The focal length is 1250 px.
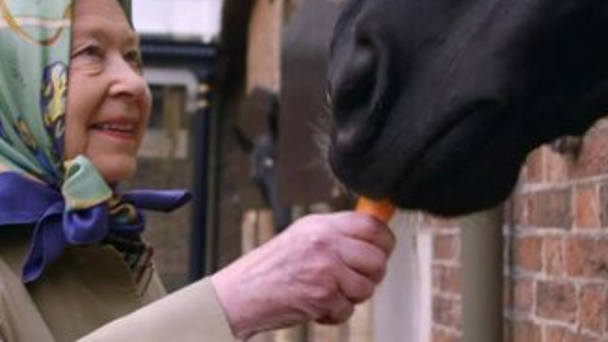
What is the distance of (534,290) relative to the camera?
2.78 m

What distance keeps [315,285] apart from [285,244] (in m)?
0.06

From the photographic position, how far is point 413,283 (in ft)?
13.6

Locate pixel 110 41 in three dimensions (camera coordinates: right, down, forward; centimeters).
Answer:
(-29, -20, 188)

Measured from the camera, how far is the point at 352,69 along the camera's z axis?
4.46 feet

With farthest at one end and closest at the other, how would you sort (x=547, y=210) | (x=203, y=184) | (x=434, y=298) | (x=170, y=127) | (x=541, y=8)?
(x=170, y=127) > (x=203, y=184) > (x=434, y=298) > (x=547, y=210) > (x=541, y=8)

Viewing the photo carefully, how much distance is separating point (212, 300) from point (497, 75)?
0.43 metres

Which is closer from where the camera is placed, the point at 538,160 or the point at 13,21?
the point at 13,21

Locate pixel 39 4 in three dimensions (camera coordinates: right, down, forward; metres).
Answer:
(-0.38, -0.24, 1.78)

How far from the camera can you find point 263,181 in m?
7.48

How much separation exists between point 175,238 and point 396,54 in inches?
755

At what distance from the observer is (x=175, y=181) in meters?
20.4

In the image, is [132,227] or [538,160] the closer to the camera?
[132,227]

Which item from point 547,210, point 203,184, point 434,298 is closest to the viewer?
point 547,210

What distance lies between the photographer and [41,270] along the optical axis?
5.57ft

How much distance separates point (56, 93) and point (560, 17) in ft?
2.54

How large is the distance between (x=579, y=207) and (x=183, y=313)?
1292 millimetres

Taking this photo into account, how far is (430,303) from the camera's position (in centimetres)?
369

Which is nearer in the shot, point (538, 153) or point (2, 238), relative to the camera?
point (2, 238)

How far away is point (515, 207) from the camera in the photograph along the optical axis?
9.73ft

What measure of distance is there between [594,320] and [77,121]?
1127 mm

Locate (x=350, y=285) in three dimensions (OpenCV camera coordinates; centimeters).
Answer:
(5, 13, 143)

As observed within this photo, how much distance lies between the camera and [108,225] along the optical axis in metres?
1.79
